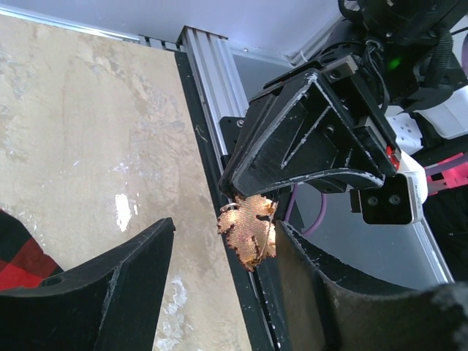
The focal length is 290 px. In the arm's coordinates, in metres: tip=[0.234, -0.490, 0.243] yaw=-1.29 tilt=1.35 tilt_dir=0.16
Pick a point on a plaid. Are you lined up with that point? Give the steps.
Plaid: pixel (25, 265)
Where the gripper would land if lowered vertically: (129, 279)
Error right in the picture ≈ -0.101 m
Error up in the picture ≈ 0.003 m
Picture right, in the arm's axes = (cos(yaw), sin(yaw)) = (cos(-1.29), sin(-1.29)) = (0.277, -0.961)
Picture up, in the arm's axes = (-sin(yaw), cos(yaw)) = (0.961, 0.277)
Move = error right × picture right + error up × picture up = -0.101 × (0.277, -0.961) + 0.003 × (0.961, 0.277) = (-0.025, 0.098) m
Goal = tip + move = (0.234, -0.490) + (-0.025, 0.098) = (0.209, -0.392) m
Distance to move = √((-0.025)² + 0.098²) = 0.101 m
Lined up (within 0.02 m)? 0.101 ≥ 0.02, so no
